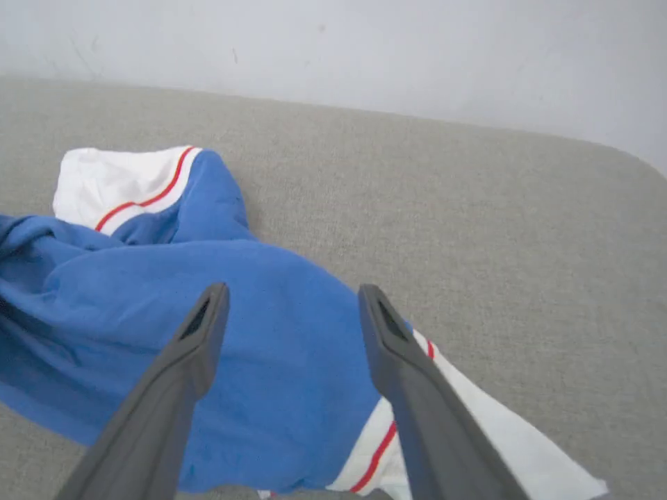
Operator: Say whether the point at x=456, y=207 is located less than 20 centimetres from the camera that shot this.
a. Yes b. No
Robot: b. No
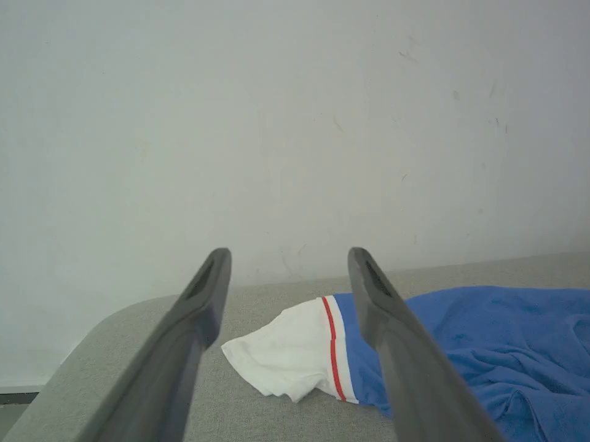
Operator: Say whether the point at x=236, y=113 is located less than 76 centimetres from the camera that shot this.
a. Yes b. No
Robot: a. Yes
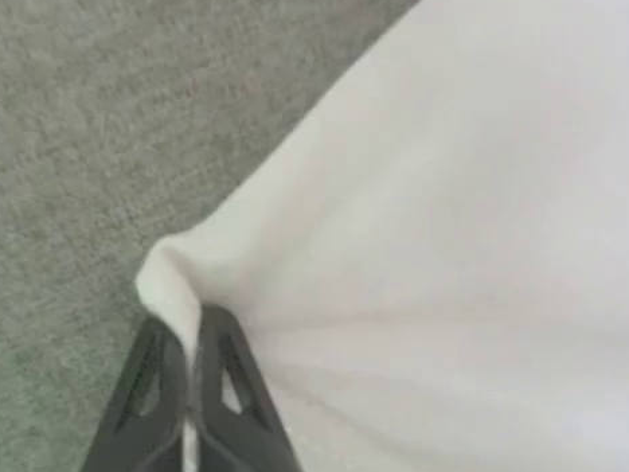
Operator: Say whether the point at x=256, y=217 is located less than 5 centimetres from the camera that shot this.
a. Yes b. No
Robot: b. No
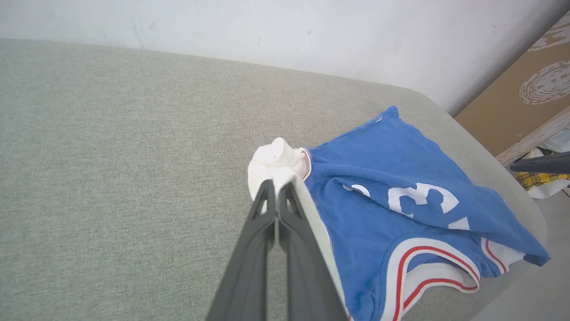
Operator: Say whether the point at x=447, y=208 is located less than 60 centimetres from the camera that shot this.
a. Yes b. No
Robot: a. Yes
